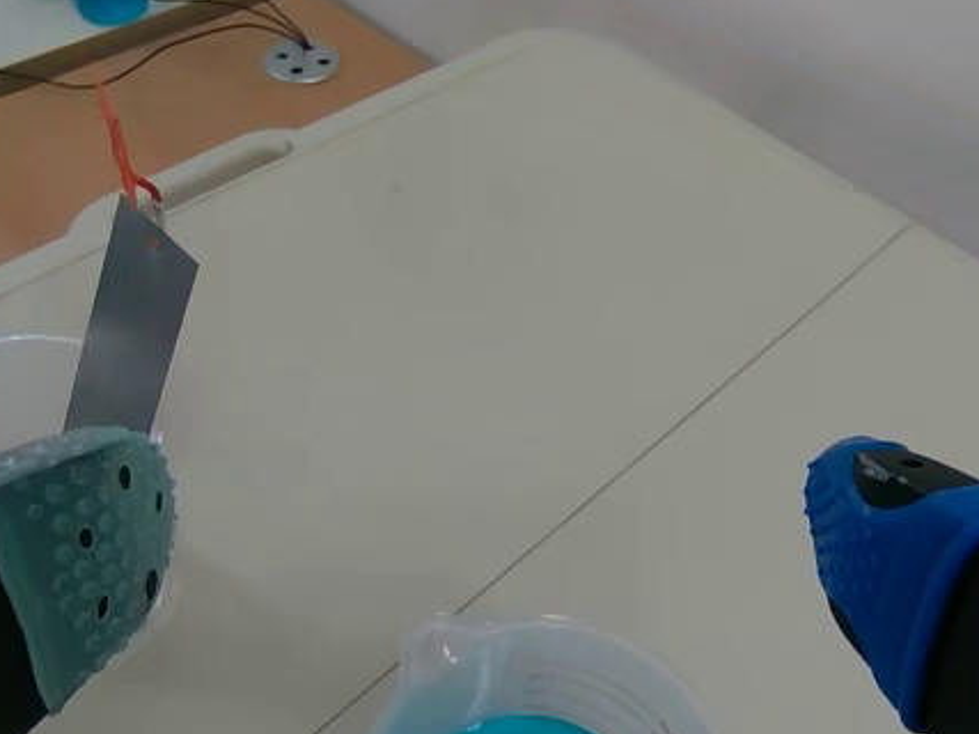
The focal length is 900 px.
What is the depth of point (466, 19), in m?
0.848
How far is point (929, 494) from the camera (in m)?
0.097
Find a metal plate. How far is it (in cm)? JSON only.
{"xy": [287, 60], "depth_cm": 88.2}
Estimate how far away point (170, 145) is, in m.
0.791
